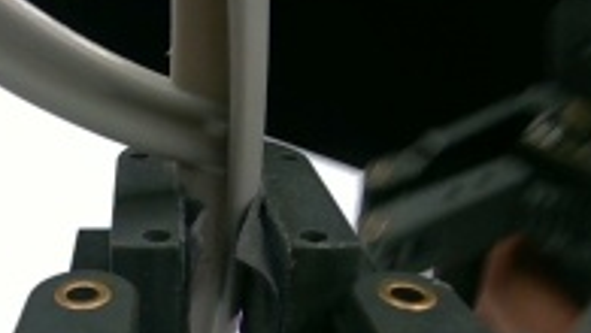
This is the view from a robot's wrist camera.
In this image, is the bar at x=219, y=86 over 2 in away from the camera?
yes

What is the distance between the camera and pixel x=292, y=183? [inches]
4.0 in

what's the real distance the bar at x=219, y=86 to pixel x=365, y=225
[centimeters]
9.5 cm

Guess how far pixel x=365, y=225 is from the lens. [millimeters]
180 mm

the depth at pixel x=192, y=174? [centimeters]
9.7 cm

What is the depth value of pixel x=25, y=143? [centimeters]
41.1 cm

